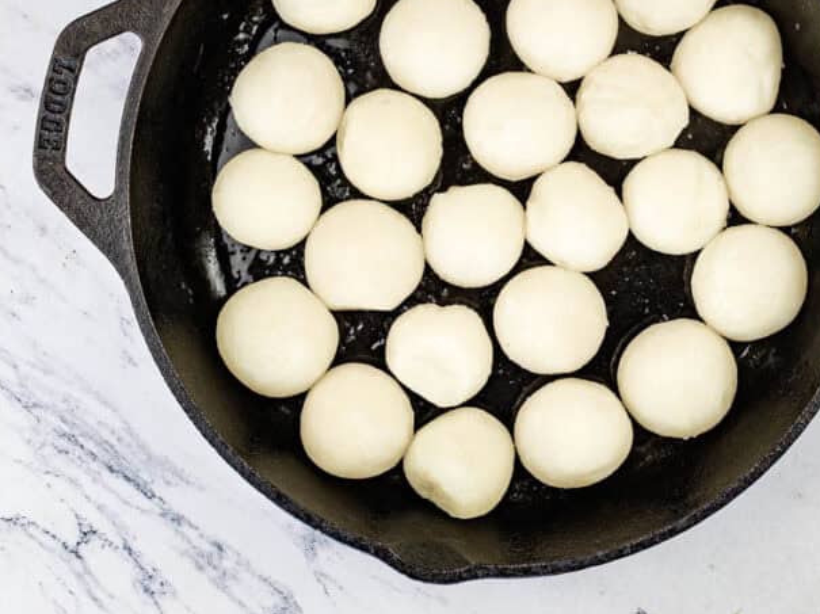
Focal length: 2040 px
Query: Could you tell me how far apart the white dough ball at [677, 377] and the cast iron skillet at [641, 283] really are?
Result: Roughly 2.1 inches.
Query: Tell me the width of the white dough ball at [677, 377] in the real world.
Result: Roughly 1.9 inches.
Query: How far off is the white dough ball at [677, 377] from whoever took this picture?
Result: Roughly 32.9 inches.
